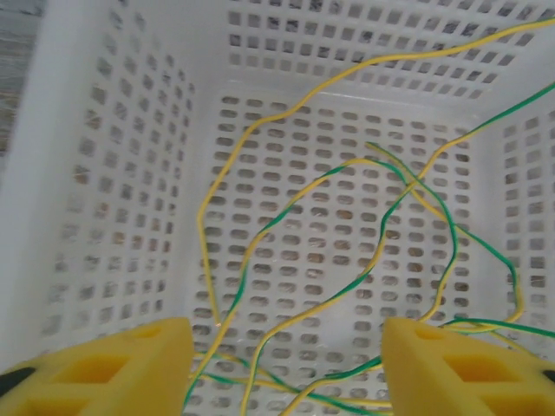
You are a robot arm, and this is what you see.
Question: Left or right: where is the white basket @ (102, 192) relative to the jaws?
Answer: Left

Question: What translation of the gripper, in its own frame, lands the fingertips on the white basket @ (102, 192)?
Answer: Left by 7.0 cm / up by 2.1 cm / forward by 5.0 cm

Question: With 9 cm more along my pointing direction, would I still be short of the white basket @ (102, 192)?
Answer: No

